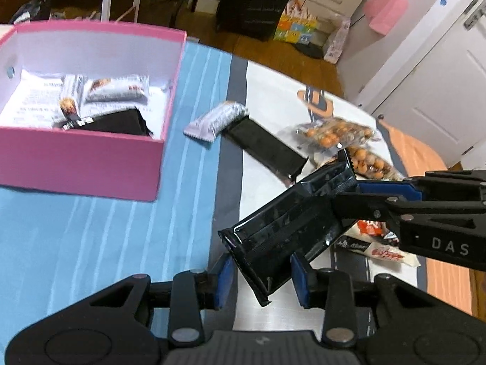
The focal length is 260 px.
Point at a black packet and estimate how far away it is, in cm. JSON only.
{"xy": [299, 222], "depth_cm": 17.3}
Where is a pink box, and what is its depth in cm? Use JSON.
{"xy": [119, 166], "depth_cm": 22.1}
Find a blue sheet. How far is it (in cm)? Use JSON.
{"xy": [47, 250], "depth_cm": 21.0}
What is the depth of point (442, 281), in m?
0.389
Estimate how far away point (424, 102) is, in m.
1.214
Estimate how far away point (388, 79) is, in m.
1.174
